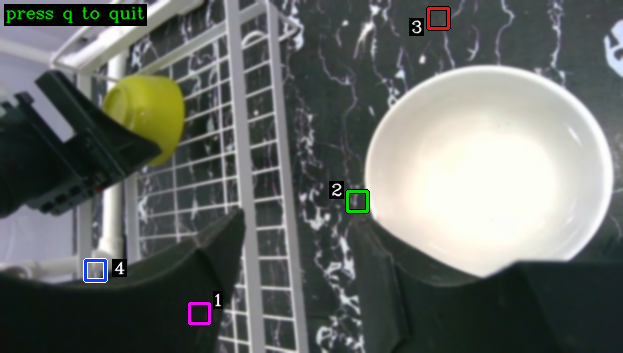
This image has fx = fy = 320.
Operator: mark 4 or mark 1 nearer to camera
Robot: Mark 1.
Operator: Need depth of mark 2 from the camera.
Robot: Roughly 0.293 meters.
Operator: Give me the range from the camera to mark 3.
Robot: Roughly 0.261 meters.
